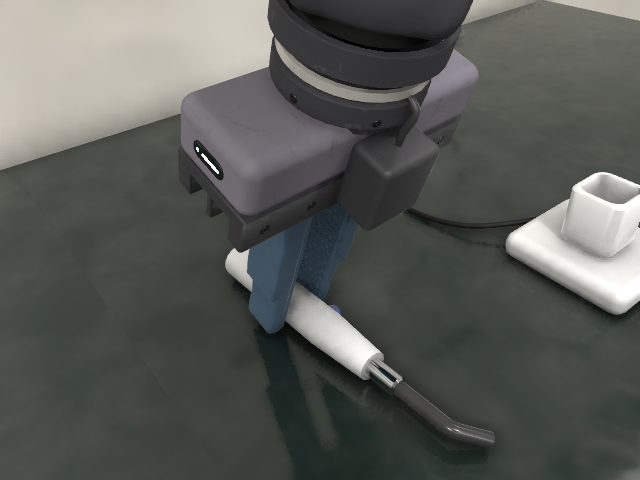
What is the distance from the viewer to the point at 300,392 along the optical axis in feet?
1.050

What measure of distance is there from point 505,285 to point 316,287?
0.426 feet

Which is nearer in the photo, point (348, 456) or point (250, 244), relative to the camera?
point (250, 244)

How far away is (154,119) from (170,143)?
0.062 metres

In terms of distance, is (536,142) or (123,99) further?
(123,99)

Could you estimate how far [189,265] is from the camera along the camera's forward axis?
1.361ft

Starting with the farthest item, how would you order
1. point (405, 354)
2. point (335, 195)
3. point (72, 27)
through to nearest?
point (72, 27), point (405, 354), point (335, 195)

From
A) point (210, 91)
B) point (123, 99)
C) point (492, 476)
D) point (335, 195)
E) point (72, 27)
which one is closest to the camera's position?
point (210, 91)

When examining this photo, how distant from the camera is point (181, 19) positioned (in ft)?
1.913

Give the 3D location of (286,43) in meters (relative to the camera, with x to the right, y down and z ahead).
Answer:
(-0.011, -0.067, 0.195)

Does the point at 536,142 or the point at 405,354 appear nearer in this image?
the point at 405,354

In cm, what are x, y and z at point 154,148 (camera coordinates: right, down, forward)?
(-16.3, -9.0, 56.5)

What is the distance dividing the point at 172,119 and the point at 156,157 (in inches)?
3.33

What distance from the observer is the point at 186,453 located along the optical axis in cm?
29.2

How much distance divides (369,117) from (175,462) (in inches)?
7.79

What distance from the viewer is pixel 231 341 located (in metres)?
0.353

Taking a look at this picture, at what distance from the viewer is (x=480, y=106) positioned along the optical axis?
2.006ft

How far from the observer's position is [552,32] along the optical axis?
795mm

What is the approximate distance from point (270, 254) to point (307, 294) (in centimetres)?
6.7

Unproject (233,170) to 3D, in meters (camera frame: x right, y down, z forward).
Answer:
(-0.030, -0.024, 0.198)

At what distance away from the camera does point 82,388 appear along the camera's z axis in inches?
12.94

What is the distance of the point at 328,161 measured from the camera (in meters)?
0.219

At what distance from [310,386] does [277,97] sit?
174 millimetres
